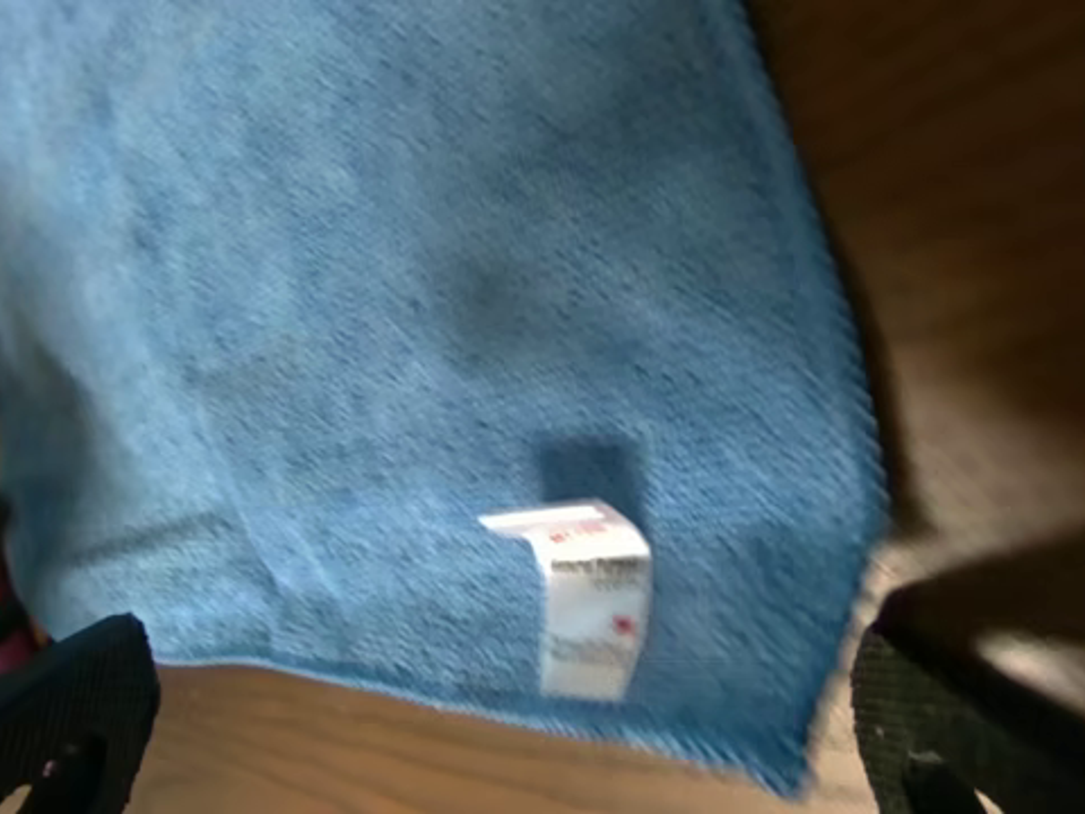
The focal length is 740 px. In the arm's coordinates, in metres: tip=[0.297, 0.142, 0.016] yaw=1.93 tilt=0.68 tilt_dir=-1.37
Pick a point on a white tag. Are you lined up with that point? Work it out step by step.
White tag: at (591, 550)
Spot straight below the gripper: (600, 587)
Gap right in the picture ≈ -0.002 m
Gap up in the picture ≈ 0.005 m
Picture right, in the arm's axes = (cos(yaw), sin(yaw)) = (cos(1.93), sin(1.93)) = (-0.352, 0.936)
Picture up, in the arm's axes = (-sin(yaw), cos(yaw)) = (-0.936, -0.352)
Move = gap right × picture right + gap up × picture up = -0.002 × (-0.352, 0.936) + 0.005 × (-0.936, -0.352) = (-0.004, -0.004) m
Target = tip + move = (0.297, 0.142) + (-0.004, -0.004) = (0.293, 0.138) m
Distance to move = √((-0.004)² + (-0.004)²) = 0.006 m
Lined up (within 0.02 m)? 0.006 < 0.02, so yes
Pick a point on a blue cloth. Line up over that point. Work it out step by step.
Blue cloth: at (392, 247)
Spot straight below the gripper: (600, 587)
Gap right in the picture ≈ -0.047 m
Gap up in the picture ≈ 0.048 m
Picture right, in the arm's axes = (cos(yaw), sin(yaw)) = (cos(1.93), sin(1.93)) = (-0.352, 0.936)
Picture up, in the arm's axes = (-sin(yaw), cos(yaw)) = (-0.936, -0.352)
Move = gap right × picture right + gap up × picture up = -0.047 × (-0.352, 0.936) + 0.048 × (-0.936, -0.352) = (-0.028, -0.061) m
Target = tip + move = (0.297, 0.142) + (-0.028, -0.061) = (0.269, 0.081) m
Distance to move = √((-0.028)² + (-0.061)²) = 0.067 m
Lined up already (within 0.02 m)? 0.067 ≥ 0.02, so no
